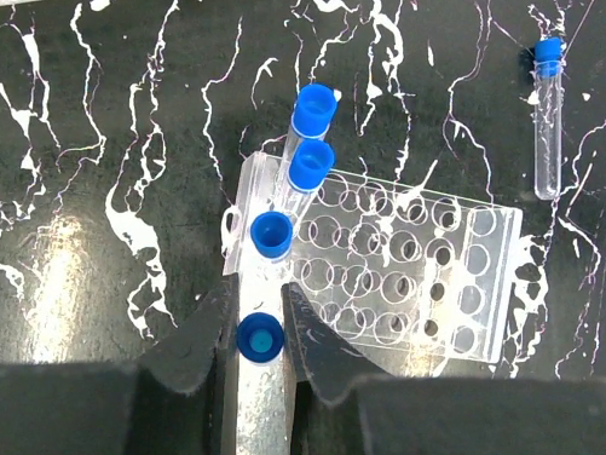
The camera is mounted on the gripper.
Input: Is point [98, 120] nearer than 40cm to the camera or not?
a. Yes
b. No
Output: a.
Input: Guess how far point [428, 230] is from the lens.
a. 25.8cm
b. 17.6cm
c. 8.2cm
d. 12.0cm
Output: a.
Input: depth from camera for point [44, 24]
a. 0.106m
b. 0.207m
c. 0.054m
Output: b.
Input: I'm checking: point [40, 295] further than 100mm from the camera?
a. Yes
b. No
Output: a.
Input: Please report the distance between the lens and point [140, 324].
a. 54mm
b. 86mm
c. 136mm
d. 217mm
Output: d.
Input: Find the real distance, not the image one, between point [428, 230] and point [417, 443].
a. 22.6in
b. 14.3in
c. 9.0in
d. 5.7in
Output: c.
